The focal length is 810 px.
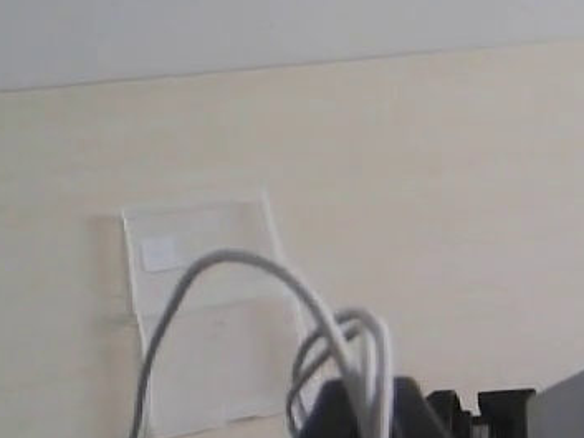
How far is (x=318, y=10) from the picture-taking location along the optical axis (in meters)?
0.713

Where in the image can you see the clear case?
(201, 326)

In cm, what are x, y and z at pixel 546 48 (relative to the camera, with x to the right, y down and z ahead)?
(25.4, -17.0, 79.6)

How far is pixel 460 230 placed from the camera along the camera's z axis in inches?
25.14

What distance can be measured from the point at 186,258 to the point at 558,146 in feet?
1.120

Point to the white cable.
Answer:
(378, 376)

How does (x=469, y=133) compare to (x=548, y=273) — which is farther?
(x=469, y=133)

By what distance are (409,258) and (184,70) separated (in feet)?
0.893

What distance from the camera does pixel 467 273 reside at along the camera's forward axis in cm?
61.1

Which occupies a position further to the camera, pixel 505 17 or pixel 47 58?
pixel 505 17

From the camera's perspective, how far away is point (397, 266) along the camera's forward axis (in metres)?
0.613

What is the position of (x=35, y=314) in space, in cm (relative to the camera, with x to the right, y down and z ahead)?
(-17.3, 6.5, 57.4)

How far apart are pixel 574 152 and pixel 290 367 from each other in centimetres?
33.3

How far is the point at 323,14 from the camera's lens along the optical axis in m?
0.716

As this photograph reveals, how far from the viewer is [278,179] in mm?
666

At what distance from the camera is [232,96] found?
0.727 metres

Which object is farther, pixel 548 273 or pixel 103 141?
pixel 103 141

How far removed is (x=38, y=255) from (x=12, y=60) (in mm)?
183

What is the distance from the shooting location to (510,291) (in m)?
0.603
